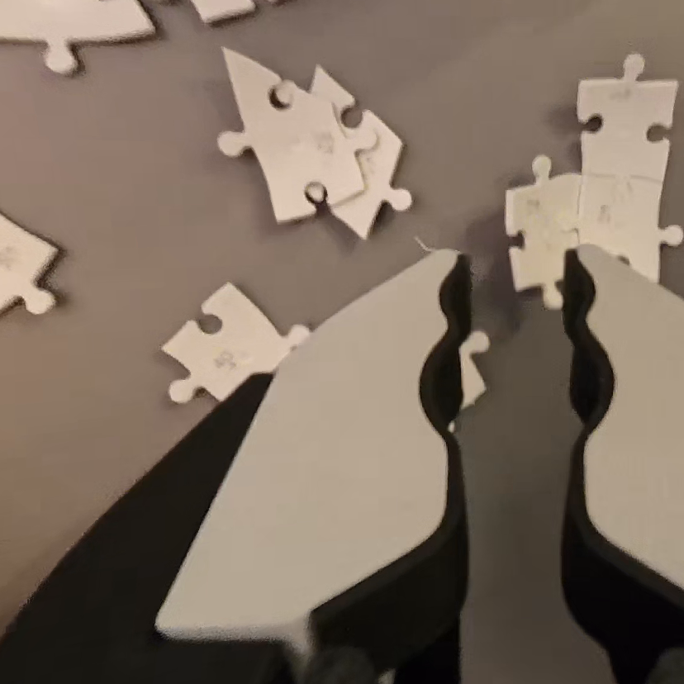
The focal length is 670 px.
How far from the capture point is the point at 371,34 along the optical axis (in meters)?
0.169

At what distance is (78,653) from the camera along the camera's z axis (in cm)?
7.1

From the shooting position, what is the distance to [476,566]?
0.656 ft

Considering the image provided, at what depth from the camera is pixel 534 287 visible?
0.599 feet

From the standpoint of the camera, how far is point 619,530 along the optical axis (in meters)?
0.067

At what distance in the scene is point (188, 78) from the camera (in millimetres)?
173

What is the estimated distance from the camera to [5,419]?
19.0 cm
